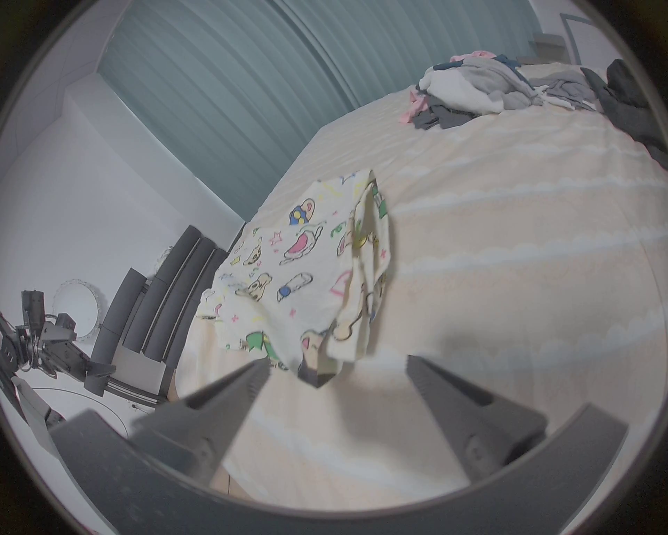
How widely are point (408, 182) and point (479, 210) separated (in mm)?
103

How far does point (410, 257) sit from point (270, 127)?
158.9cm

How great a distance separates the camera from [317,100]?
0.987m

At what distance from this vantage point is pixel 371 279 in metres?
0.127

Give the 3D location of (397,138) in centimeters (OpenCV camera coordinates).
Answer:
(13.5, -27.3, 32.2)

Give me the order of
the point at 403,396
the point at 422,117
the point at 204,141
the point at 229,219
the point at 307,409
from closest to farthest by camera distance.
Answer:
the point at 403,396
the point at 307,409
the point at 422,117
the point at 204,141
the point at 229,219

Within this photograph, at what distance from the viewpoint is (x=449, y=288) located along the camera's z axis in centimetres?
12.1

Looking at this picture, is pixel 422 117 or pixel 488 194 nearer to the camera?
pixel 488 194

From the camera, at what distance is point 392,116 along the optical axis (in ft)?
1.453

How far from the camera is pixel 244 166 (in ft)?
4.691

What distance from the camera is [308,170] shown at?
1.668 feet

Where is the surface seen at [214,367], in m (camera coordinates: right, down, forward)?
(-0.170, 0.142, 0.207)

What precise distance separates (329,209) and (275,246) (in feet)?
0.275

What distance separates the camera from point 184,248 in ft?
4.447

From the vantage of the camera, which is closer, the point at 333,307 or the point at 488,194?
the point at 333,307

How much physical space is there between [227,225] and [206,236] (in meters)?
0.281

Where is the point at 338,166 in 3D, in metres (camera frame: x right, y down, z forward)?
(0.011, -0.236, 0.388)

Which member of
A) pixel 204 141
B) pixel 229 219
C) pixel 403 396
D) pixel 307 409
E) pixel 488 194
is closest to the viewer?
pixel 403 396

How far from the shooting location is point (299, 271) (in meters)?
0.165

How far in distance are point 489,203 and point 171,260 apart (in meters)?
1.902

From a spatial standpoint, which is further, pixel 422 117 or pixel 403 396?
pixel 422 117

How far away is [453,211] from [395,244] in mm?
68

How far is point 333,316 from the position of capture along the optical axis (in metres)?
0.110
